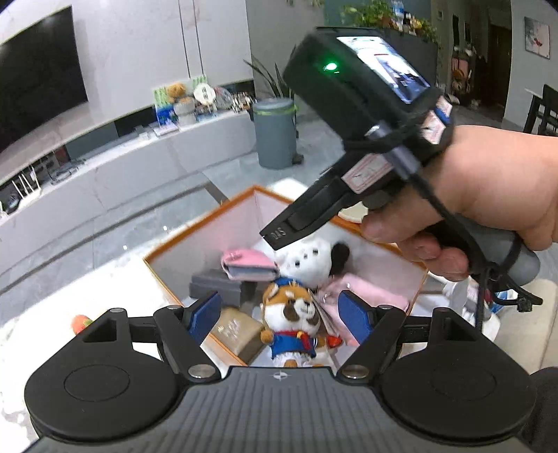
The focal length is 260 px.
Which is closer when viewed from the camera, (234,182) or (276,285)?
(276,285)

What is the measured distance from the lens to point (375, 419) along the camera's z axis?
0.043 meters

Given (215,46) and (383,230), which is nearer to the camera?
(383,230)

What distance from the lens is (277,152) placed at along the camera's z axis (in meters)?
1.497

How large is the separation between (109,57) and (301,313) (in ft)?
5.839

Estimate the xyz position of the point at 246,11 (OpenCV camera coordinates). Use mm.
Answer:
(-235, -1563, 1412)

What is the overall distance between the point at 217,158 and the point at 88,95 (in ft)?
3.310

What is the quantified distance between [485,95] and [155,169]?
5.297 m

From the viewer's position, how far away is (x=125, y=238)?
1169 mm

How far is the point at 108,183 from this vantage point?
1316mm

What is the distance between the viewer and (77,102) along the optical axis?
1.069 m

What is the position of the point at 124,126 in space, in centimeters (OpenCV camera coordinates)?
(-103.9, -68.3, 144.5)

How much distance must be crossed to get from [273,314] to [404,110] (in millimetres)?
225

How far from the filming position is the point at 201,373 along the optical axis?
59 mm

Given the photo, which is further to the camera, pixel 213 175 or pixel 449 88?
pixel 449 88

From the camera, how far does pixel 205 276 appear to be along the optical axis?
0.331m

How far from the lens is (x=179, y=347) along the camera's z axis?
0.070 metres
